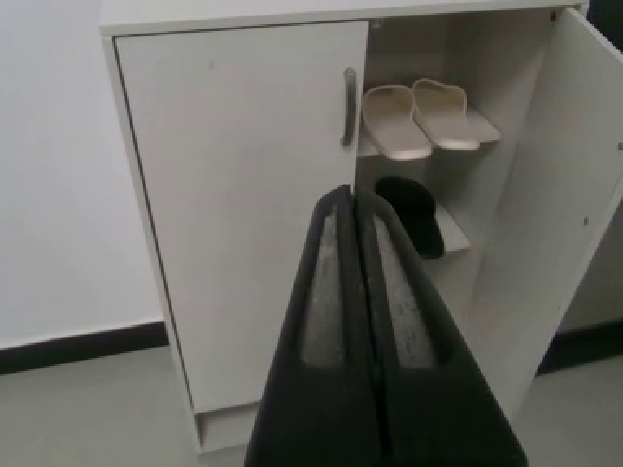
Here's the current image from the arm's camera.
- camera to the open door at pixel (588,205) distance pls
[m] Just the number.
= 0.667
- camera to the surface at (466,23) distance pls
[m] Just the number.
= 0.856
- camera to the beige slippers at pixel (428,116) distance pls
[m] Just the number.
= 0.804
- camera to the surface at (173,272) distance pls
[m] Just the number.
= 0.689
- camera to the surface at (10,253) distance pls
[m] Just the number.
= 0.959
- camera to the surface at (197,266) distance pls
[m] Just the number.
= 0.696
